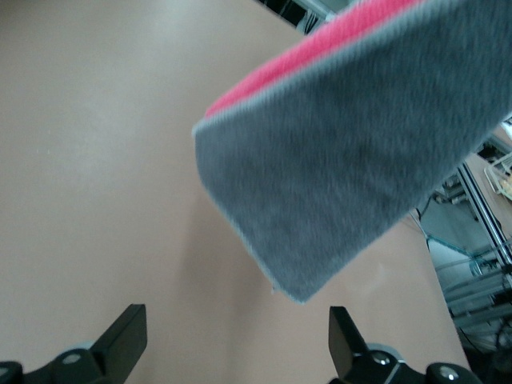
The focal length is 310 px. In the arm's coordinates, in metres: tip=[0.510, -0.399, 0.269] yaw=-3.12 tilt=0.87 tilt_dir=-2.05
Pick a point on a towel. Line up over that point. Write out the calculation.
Towel: at (340, 134)
Going straight down, the gripper lands at: (134, 375)
Error right in the image: about 0.056 m
Error up in the image: about 0.123 m
Image right, in the arm's axes = (cos(yaw), sin(yaw)) = (cos(-3.12), sin(-3.12)) = (-1.000, -0.022)
Image up, in the arm's axes = (-sin(yaw), cos(yaw)) = (0.022, -1.000)
Move = error right * image right + error up * image up = 0.056 * (-1.000, -0.022) + 0.123 * (0.022, -1.000) = (-0.053, -0.124) m
Goal = tip + move = (0.510, -0.399) + (-0.053, -0.124) = (0.457, -0.523) m
Distance to move = sqrt((-0.053)^2 + (-0.124)^2) = 0.135 m
Already lined up (within 0.02 m)? 0.135 >= 0.02, so no
